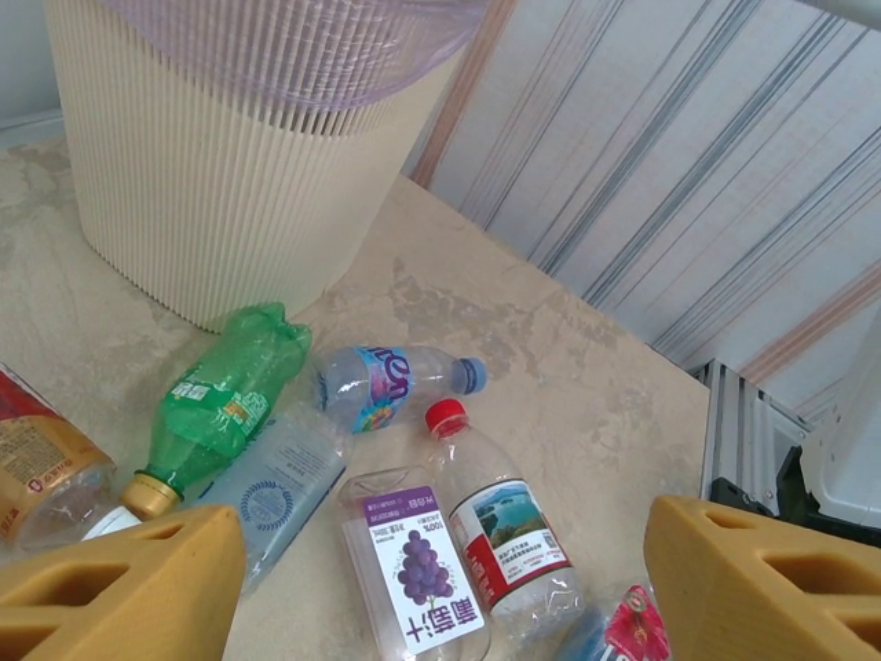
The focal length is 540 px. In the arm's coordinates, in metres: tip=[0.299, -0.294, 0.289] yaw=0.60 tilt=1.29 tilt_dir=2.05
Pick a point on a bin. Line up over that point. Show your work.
Bin: at (208, 181)
Where the gripper would land: below the image
Offset right in the image ≈ -0.100 m
Offset up in the image ≈ 0.247 m
Image right, in the arm's axes = (cos(yaw), sin(yaw)) = (cos(0.60), sin(0.60)) = (0.825, 0.565)
Image up, in the arm's axes = (-sin(yaw), cos(yaw)) = (-0.565, 0.825)
Move = offset right × image right + offset up × image up = -0.100 × (0.825, 0.565) + 0.247 × (-0.565, 0.825) = (-0.222, 0.147) m
New position = tip + move = (0.299, -0.294) + (-0.222, 0.147) = (0.077, -0.147) m
Distance to move = √((-0.222)² + 0.147²) = 0.266 m
Lined up before the move (within 0.02 m)? 0.266 ≥ 0.02, so no
